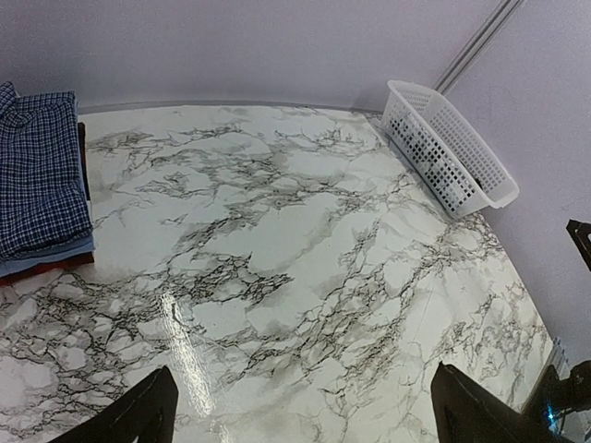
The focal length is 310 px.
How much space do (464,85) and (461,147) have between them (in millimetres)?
177

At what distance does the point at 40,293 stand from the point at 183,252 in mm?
167

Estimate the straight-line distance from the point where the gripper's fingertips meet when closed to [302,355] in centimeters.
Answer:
24.1

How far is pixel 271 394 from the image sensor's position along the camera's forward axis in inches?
11.10

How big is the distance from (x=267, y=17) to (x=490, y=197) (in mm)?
645

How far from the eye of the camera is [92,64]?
1.092 feet

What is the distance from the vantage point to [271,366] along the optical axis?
299 millimetres

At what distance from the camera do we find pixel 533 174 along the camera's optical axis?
59.9 cm

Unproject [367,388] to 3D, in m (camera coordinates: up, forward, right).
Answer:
(-0.187, 0.326, 0.077)

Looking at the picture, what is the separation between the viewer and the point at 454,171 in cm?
53.2

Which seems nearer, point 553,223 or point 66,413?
point 66,413

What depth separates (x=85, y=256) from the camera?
10.31 inches

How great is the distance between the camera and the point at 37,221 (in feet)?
0.630

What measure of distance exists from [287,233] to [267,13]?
338 mm

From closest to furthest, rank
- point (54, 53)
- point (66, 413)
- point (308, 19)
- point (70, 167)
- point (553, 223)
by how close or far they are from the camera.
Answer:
point (66, 413) < point (70, 167) < point (54, 53) < point (308, 19) < point (553, 223)

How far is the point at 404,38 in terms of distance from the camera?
550 millimetres

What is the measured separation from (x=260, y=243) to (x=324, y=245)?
89 millimetres

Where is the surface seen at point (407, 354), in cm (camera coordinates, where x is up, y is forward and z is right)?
(-16.8, 37.3, 14.0)

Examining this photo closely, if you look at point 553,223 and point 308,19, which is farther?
point 553,223

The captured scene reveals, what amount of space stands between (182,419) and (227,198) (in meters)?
0.266

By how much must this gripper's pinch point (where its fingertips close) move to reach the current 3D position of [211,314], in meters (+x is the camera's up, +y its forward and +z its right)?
(-0.036, 0.212, -0.093)

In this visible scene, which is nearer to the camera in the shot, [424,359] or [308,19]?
[424,359]

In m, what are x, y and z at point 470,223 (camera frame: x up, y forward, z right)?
(0.009, 0.623, 0.375)

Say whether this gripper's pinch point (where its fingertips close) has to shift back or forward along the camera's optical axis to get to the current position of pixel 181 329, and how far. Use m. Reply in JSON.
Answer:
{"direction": "forward", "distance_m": 0.190}

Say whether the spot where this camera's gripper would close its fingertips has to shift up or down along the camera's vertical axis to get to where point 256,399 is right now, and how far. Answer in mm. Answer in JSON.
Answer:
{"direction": "down", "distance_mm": 116}

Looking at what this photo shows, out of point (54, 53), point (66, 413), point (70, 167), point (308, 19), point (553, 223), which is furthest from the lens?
point (553, 223)

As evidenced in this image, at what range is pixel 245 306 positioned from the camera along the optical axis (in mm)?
325
